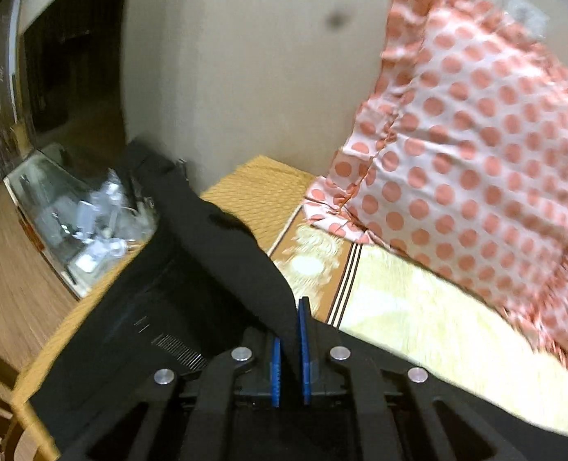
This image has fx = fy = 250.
[request] At which pixel can you see the yellow cover, and how far away, in millimeters?
[reply] (434,324), 277 mm
[request] For the log: distance between the spot at pixel (356,77) and the spot at pixel (255,149)? Answer in millimeters. No need to be exact. Answer in a sentence.
[reply] Taking depth into account, the spot at pixel (356,77) and the spot at pixel (255,149) are 267 mm apart.
[request] Find the distance between the spot at pixel (415,321) and the camera. Answer in millimeters. No need to be exact. Answer in a sentence.
[reply] The spot at pixel (415,321) sits 276 mm from the camera.
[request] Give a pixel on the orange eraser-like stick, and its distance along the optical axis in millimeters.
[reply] I don't see the orange eraser-like stick anywhere in the frame.
